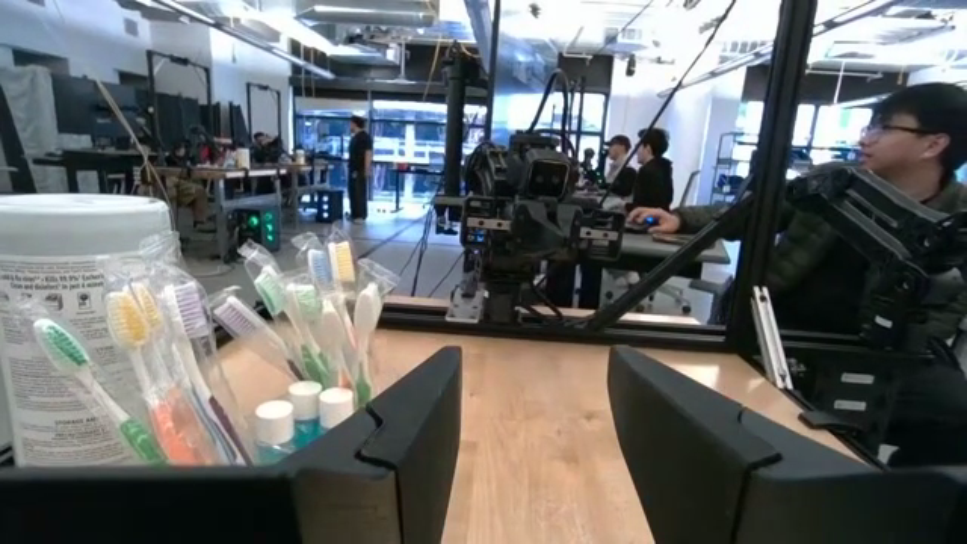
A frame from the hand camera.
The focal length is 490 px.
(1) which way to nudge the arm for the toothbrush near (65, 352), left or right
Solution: Left, I think.
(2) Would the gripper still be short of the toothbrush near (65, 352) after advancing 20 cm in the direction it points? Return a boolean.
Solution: false
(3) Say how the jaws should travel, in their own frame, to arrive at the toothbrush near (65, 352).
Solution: You'd move 23.5 cm to the left, 7.1 cm down and 13.1 cm forward.
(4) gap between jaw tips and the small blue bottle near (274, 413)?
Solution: roughly 24.2 cm
